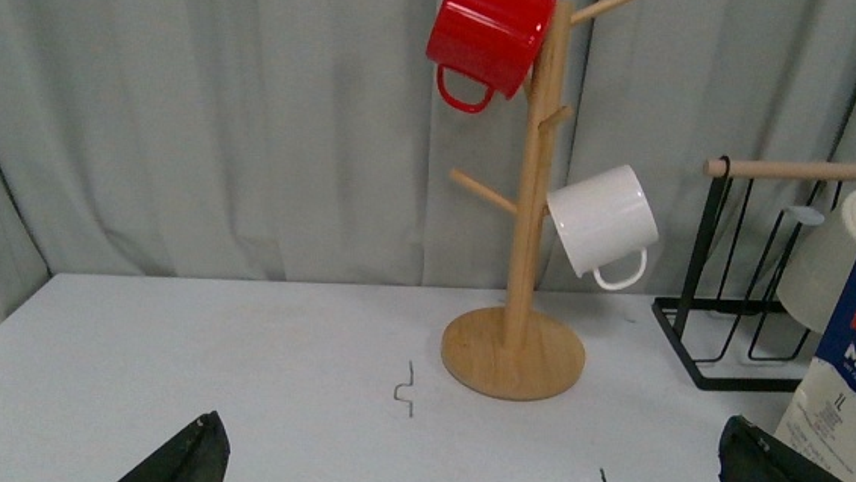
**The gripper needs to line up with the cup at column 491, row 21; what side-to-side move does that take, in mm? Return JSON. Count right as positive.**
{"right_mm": 44}

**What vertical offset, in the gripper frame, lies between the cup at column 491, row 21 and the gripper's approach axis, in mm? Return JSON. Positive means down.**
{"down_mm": -28}

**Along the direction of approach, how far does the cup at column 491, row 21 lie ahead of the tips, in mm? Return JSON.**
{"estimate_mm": 326}

